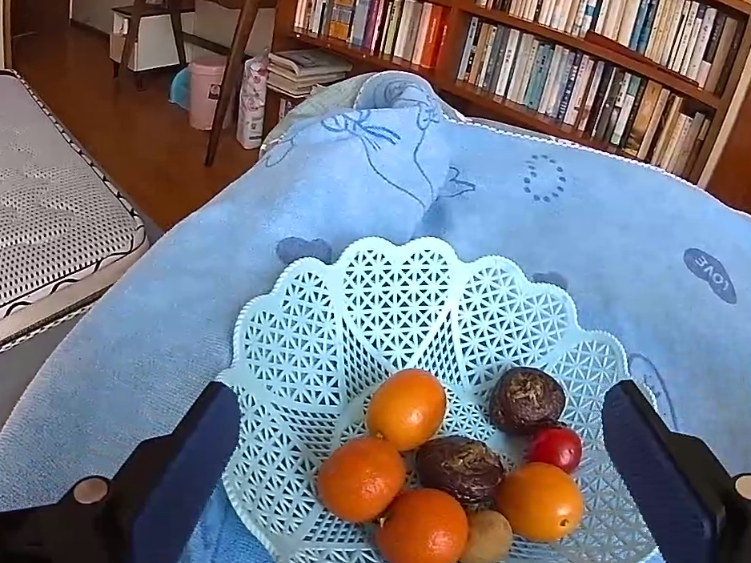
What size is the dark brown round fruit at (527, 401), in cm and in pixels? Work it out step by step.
Real size ≈ 3.7 cm
Opposite edges: (516, 434), (538, 369)
Size in pixels = √((538 − 516)² + (434 − 369)²) = 69 px
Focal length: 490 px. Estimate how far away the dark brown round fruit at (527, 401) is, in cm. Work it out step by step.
Distance = focal length × real size / size in pixels = 490 × 3.7 / 69 = 26.3 cm
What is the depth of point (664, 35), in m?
1.097
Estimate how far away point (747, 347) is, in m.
0.369
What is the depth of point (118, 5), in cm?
306.8
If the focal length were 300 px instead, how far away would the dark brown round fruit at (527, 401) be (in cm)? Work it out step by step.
Distance = focal length × real size / size in pixels = 300 × 3.7 / 69 = 16.1 cm
